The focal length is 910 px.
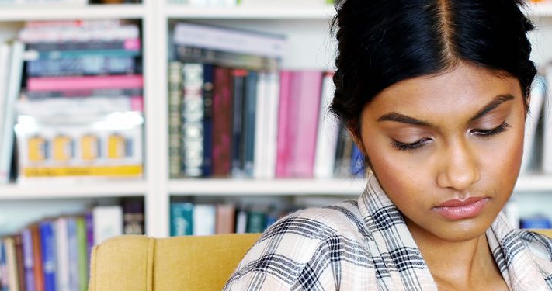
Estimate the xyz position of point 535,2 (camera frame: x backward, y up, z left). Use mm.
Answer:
(-1951, 299, -542)

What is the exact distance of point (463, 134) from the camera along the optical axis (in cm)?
90

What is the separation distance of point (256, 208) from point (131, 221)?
0.28 metres

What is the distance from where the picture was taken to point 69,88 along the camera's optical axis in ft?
6.32

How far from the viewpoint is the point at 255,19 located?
2.14 meters

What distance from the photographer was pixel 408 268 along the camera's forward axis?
0.94 metres

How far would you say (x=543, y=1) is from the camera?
199 centimetres

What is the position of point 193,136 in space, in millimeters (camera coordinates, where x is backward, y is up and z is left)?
(-1951, 20, 176)

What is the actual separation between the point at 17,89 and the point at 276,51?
56 centimetres

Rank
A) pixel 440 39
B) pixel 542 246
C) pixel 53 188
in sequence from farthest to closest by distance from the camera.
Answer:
pixel 53 188, pixel 542 246, pixel 440 39

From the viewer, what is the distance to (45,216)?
2.15 meters

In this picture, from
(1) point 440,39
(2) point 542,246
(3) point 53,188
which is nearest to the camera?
(1) point 440,39

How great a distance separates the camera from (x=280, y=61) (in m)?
2.03

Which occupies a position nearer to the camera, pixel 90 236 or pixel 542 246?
pixel 542 246

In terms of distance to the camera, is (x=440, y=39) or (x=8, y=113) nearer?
(x=440, y=39)

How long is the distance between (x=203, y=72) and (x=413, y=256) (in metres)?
1.08

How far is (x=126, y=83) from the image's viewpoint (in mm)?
1922

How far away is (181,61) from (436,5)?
1147 millimetres

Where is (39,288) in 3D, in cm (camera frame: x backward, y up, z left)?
(-196, -31, 51)

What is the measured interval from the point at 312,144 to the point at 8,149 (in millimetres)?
655

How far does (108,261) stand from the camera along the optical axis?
1.05 metres

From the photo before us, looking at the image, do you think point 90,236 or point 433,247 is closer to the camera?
point 433,247

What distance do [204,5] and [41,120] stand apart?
424mm
